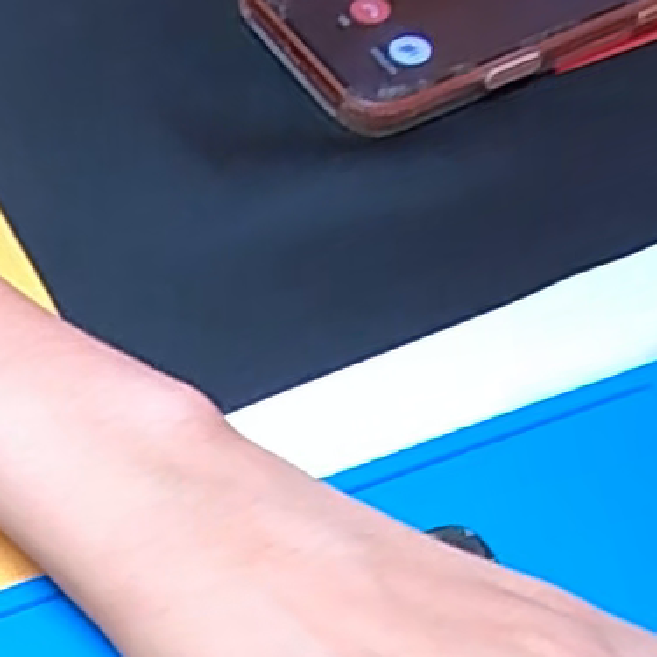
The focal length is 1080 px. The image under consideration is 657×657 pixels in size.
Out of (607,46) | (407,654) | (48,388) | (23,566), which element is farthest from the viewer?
(607,46)

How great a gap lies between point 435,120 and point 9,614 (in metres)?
0.19

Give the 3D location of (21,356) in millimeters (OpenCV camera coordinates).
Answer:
(-62, 5, 212)

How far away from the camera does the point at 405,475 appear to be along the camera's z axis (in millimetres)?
257

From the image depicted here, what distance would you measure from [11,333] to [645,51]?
0.24 m

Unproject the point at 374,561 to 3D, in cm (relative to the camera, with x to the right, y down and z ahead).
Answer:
(0.8, 4.3, 19.7)

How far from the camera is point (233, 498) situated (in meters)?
0.20

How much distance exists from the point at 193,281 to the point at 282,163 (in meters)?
0.05

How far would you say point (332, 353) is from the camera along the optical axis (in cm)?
27.8

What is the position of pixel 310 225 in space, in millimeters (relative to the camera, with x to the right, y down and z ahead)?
(-6, -28, 307)

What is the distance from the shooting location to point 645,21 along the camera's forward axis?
36.4 centimetres

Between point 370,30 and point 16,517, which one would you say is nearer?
point 16,517

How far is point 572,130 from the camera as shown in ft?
1.12

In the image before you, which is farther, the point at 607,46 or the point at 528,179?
the point at 607,46

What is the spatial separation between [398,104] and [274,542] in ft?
0.55

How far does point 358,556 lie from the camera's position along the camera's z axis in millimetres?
197

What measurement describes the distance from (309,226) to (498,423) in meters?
0.08

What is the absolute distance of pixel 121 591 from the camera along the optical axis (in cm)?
19.0

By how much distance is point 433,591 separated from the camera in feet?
0.64

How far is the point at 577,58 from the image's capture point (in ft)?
1.17

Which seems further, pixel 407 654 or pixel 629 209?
pixel 629 209

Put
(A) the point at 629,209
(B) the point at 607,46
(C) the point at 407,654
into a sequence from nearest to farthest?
(C) the point at 407,654, (A) the point at 629,209, (B) the point at 607,46

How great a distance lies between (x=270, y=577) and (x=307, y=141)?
0.542 feet
